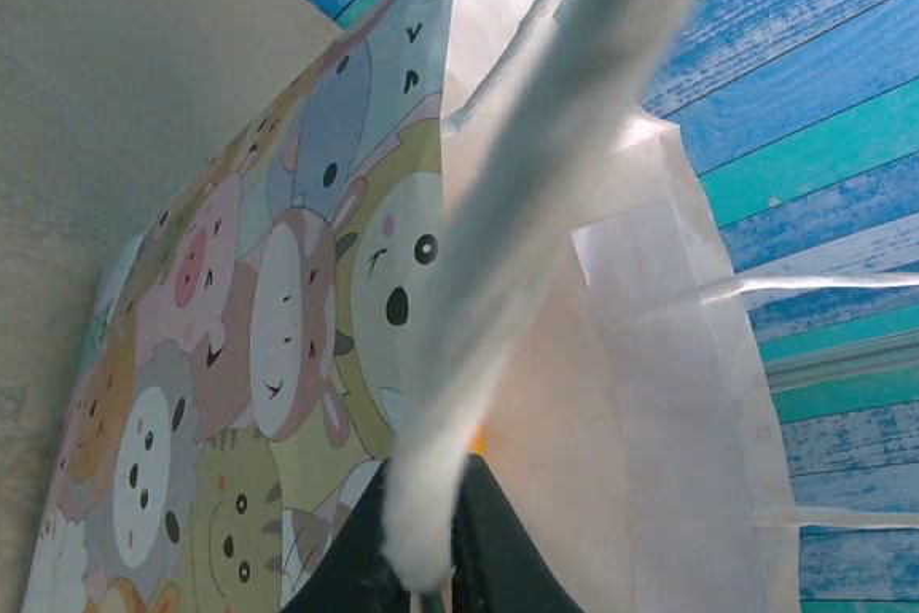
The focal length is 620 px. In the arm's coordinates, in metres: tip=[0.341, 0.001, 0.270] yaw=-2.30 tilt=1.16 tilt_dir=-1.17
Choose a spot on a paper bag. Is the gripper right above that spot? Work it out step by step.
Paper bag: at (265, 368)
Going straight down, the gripper lands at: (222, 528)
Gap right in the picture ≈ -0.002 m
Gap up in the picture ≈ 0.034 m
Picture right, in the arm's axes = (cos(yaw), sin(yaw)) = (cos(-2.30), sin(-2.30)) = (-0.666, -0.746)
Picture up, in the arm's axes = (-sin(yaw), cos(yaw)) = (0.746, -0.666)
Move = gap right × picture right + gap up × picture up = -0.002 × (-0.666, -0.746) + 0.034 × (0.746, -0.666) = (0.027, -0.021) m
Target = tip + move = (0.341, 0.001) + (0.027, -0.021) = (0.368, -0.020) m
Length of the move = √(0.027² + (-0.021)²) = 0.034 m
Lined up (within 0.02 m)? 0.034 ≥ 0.02, so no
